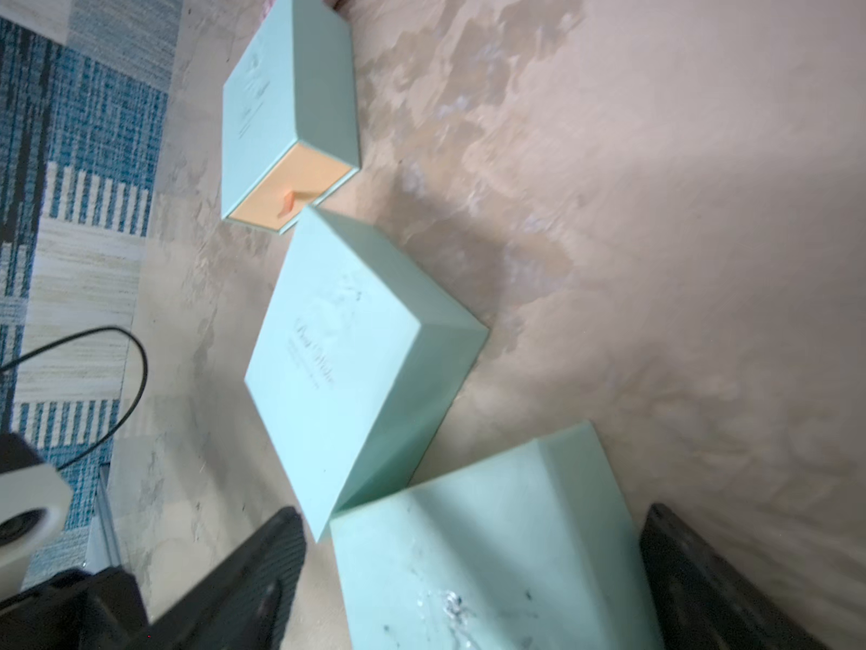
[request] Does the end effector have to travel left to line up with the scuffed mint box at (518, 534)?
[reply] No.
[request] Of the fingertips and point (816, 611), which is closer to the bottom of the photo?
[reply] Point (816, 611).
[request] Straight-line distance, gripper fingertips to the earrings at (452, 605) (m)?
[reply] 0.019
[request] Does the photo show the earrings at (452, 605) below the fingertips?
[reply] Yes.
